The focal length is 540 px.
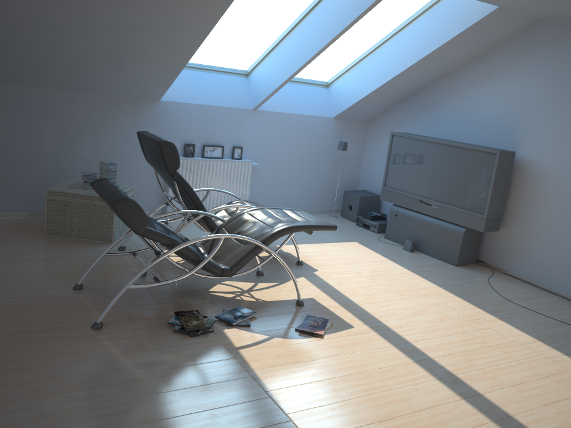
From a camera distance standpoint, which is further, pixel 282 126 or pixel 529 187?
pixel 282 126

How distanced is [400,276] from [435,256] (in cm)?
108

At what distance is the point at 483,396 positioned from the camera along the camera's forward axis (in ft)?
11.8

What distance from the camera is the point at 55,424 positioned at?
2.79 m

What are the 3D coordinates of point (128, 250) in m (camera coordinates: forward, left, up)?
(5.65, 1.64, -0.38)

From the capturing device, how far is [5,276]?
15.0ft

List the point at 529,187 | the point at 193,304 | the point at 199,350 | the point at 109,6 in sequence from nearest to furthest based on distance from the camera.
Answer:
1. the point at 199,350
2. the point at 193,304
3. the point at 109,6
4. the point at 529,187

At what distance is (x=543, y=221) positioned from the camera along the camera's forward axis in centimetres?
606

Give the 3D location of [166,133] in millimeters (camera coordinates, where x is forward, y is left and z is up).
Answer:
(7033, 1549, 1048)

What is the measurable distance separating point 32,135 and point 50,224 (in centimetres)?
122

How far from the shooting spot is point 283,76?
683 centimetres

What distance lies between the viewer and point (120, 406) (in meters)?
3.00

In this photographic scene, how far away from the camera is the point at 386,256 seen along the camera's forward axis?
6.61 m

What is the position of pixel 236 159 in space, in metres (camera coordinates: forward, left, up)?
(7.57, 0.69, 0.76)

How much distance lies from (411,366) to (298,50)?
4110 mm

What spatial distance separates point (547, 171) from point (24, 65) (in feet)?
18.8

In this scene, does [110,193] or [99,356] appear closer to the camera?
[99,356]

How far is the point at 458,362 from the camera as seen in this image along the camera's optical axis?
13.2 ft

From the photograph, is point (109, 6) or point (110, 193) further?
point (109, 6)

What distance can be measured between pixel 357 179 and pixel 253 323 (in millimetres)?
4986

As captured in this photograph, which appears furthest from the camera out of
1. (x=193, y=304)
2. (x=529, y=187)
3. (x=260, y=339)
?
(x=529, y=187)

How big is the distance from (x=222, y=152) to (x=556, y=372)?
16.0 feet

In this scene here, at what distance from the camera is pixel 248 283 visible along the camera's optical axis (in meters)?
5.12
